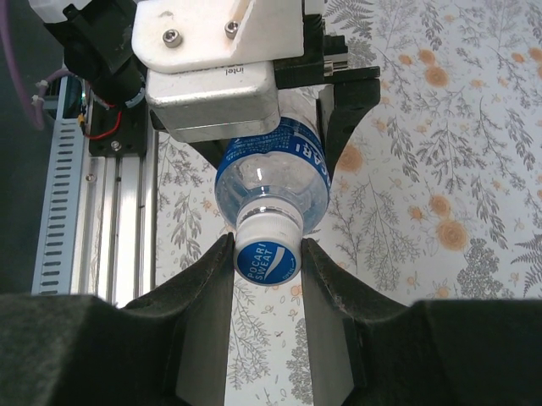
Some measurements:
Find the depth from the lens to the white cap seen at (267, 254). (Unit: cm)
Roughly 13.5 centimeters.
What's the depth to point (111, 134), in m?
Roughly 0.430 meters.
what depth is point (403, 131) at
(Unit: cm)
Roughly 48.7 centimeters.
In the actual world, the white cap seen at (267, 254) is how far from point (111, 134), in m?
Roughly 0.376 meters.
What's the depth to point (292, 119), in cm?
Roughly 18.8 centimeters.
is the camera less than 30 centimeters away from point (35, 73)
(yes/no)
No.
